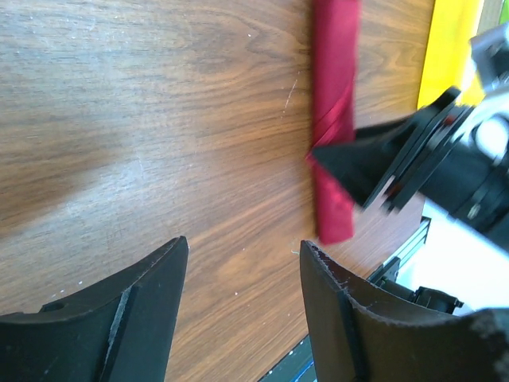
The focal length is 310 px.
Prompt: Given the gripper's current pointing direction, how far ahead of the fingertips is the bright red cloth napkin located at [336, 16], in mm? No need to be exact. Just the number.
Response: 201

Prompt: Would the tool's pointing direction hit within 38 millimetres of the bright red cloth napkin? Answer yes or no.
Response: no

